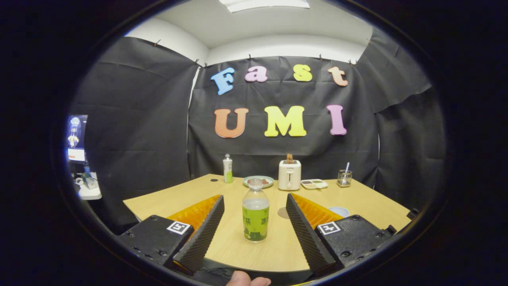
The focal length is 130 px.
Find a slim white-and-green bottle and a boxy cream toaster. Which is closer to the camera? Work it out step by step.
Slim white-and-green bottle: pixel (228, 169), depth ~ 76.8 cm
Boxy cream toaster: pixel (289, 174), depth ~ 64.5 cm
Comparison: 64.5 < 76.8
Closer: boxy cream toaster
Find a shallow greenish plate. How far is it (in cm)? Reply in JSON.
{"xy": [258, 181], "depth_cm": 24.4}
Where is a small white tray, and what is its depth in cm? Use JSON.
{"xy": [314, 183], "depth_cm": 68.4}
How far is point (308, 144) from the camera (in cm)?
94.5
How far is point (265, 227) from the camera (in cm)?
22.3
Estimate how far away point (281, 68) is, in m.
1.00
